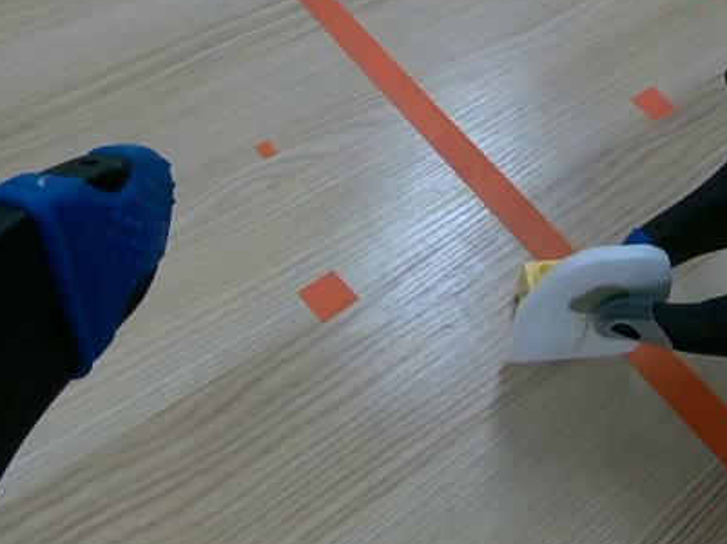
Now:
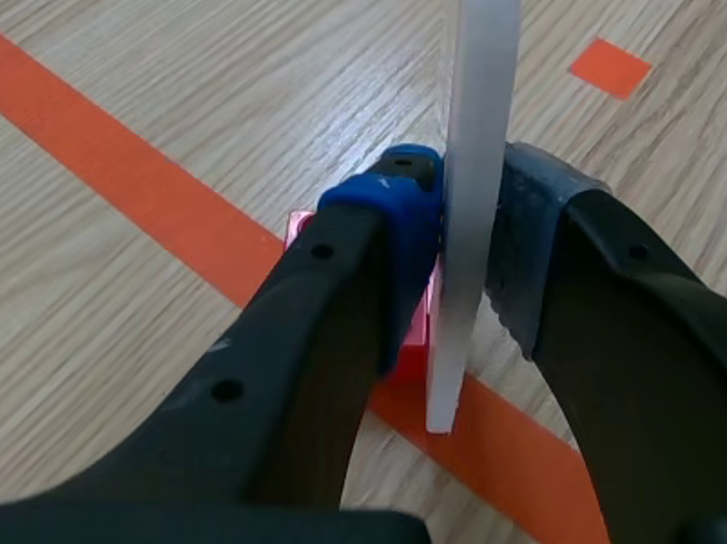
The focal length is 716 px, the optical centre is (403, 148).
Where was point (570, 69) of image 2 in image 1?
[630, 100]
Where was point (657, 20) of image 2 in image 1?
[686, 87]
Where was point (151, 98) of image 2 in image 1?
[414, 57]
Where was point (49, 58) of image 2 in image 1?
[365, 23]
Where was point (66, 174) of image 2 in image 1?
[370, 82]
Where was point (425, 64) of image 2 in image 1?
[555, 77]
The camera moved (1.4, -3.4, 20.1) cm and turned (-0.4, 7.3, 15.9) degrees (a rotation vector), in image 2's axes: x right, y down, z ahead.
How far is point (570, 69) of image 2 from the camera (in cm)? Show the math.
Same point in image 1: (630, 100)
Lens distortion: small
With the camera's turn undone = (630, 100) rotated by (0.4, -7.3, -15.9) degrees = (513, 50)
Parallax in x = 513 - 570 = -57 px
Pixels from centre = 513 - 403 = 110 px
Depth = (focal length * move right - pixels from centre * move ahead) / parallax = (716 * 1.4 - 110 * 20.1) / (-57) = (1002.4 - 2211) / (-57) = -1208.6 / (-57) = 21.2 cm
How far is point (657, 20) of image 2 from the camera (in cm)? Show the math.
Same point in image 1: (686, 87)
Lens distortion: small
With the camera's turn undone = (686, 87) rotated by (0.4, -7.3, -15.9) degrees = (560, 24)
Parallax in x = 560 - 657 = -97 px
Pixels from centre = 560 - 403 = 157 px
Depth = (focal length * move right - pixels from centre * move ahead) / parallax = (716 * 1.4 - 157 * 20.1) / (-97) = (1002.4 - 3155.7) / (-97) = -2153.3 / (-97) = 22.2 cm
